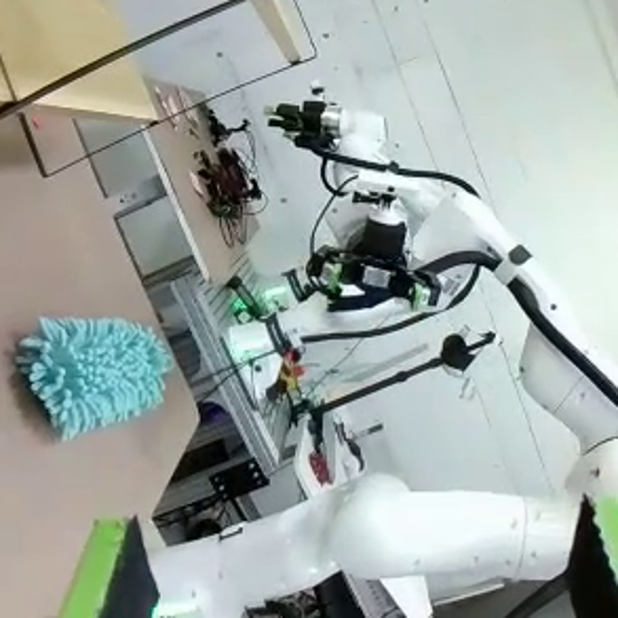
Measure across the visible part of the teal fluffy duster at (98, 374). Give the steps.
Actual size ≈ 10.7 cm
Opposite edges: (81, 320), (113, 422)
Size in the image = √((113 - 81)² + (422 - 320)²) = 107 px
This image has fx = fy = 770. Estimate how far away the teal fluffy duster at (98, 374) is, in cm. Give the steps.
Depth = focal length · actual size / size in the image = 770 · 10.7 / 107 = 77.0 cm
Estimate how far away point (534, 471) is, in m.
3.876
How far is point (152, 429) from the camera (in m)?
0.922
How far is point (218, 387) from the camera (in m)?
2.213
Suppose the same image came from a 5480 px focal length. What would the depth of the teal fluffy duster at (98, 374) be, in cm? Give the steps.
Depth = focal length · actual size / size in the image = 5480 · 10.7 / 107 = 548.0 cm
